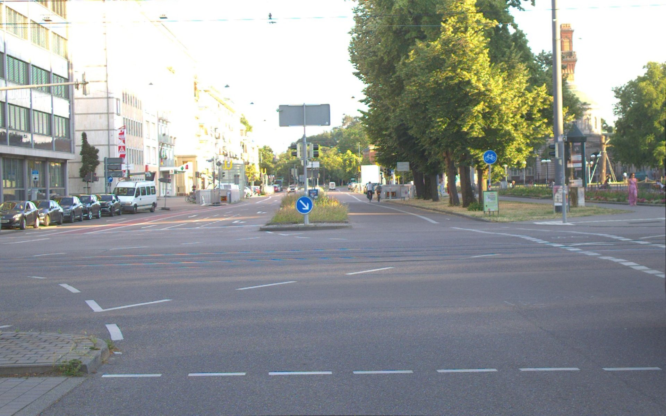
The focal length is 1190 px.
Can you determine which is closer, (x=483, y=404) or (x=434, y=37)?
(x=483, y=404)

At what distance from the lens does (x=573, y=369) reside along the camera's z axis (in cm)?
1024

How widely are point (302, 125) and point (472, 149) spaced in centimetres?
1872

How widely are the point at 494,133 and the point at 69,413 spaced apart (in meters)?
51.7

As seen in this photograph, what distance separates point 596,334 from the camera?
41.1 ft

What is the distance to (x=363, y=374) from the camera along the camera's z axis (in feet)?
32.7

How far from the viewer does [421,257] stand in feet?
78.2

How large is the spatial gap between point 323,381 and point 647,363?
2.99m

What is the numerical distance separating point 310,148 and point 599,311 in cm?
3211

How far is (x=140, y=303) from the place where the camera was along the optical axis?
1595 cm

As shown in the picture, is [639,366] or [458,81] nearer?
[639,366]

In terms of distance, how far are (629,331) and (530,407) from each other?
4.59 meters

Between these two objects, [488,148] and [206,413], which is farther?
[488,148]

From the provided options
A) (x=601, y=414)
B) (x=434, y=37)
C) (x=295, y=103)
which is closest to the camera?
(x=601, y=414)

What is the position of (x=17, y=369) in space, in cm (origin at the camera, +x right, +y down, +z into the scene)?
(-260, 136, 985)

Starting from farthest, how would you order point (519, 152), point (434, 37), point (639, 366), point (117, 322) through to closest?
point (434, 37), point (519, 152), point (117, 322), point (639, 366)

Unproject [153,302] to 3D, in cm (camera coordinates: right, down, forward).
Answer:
(-238, 132, 1593)

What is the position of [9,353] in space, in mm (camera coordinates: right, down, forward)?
(-2900, 1339, 10717)

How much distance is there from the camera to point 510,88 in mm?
56935

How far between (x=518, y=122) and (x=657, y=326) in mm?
45519

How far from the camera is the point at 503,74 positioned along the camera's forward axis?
60408mm

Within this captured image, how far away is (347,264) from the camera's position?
22097 millimetres

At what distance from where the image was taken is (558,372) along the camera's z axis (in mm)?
10000
